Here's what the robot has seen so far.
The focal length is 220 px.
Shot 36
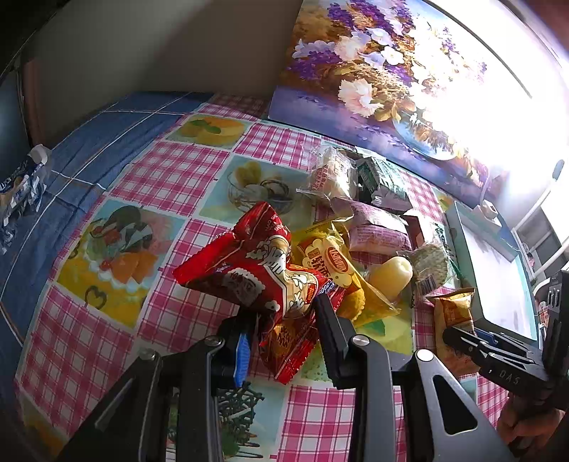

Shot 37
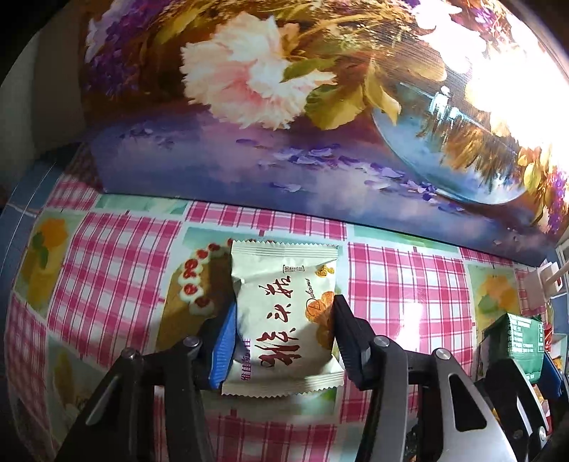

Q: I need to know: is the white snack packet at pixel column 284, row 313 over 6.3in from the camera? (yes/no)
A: No.
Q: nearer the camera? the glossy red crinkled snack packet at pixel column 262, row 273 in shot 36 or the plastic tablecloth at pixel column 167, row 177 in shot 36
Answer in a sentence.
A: The glossy red crinkled snack packet at pixel column 262, row 273 in shot 36 and the plastic tablecloth at pixel column 167, row 177 in shot 36 differ in depth, and the closer of them is the glossy red crinkled snack packet.
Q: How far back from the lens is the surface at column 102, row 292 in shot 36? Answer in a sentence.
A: The surface at column 102, row 292 in shot 36 has a depth from the camera of 5.5in.
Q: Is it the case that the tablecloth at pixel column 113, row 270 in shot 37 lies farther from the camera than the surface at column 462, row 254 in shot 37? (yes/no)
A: No.
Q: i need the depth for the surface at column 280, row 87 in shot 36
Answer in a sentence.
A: The picture puts the surface at column 280, row 87 in shot 36 at a depth of 13.0in.
